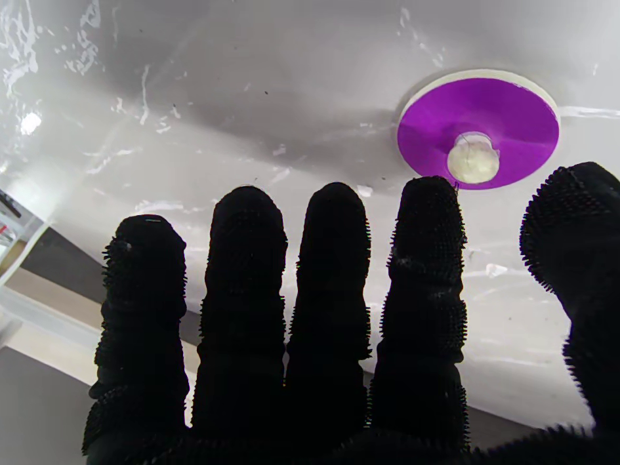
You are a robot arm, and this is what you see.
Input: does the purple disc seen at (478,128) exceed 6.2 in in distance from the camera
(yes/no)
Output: No.
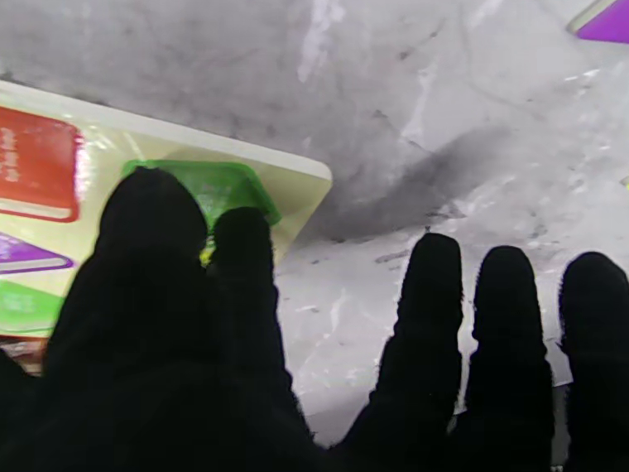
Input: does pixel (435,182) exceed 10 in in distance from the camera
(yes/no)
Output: No.
